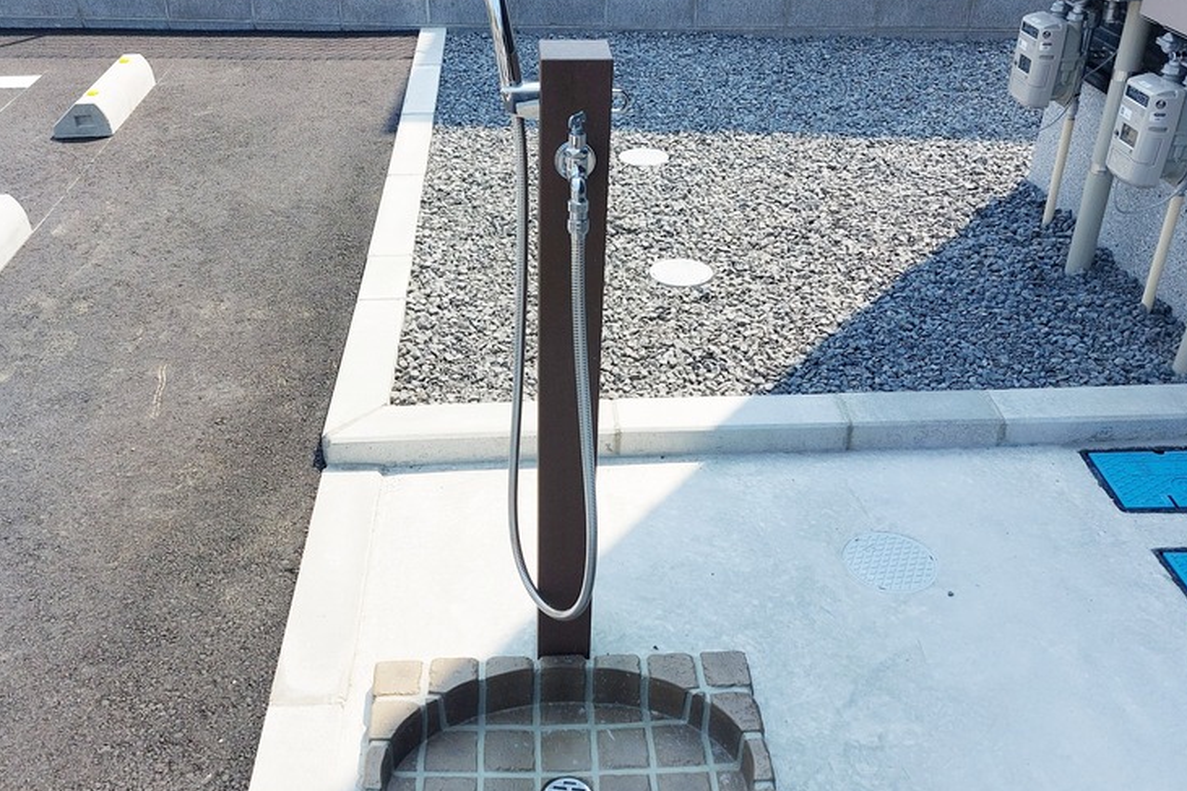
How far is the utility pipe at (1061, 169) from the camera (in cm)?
298.9
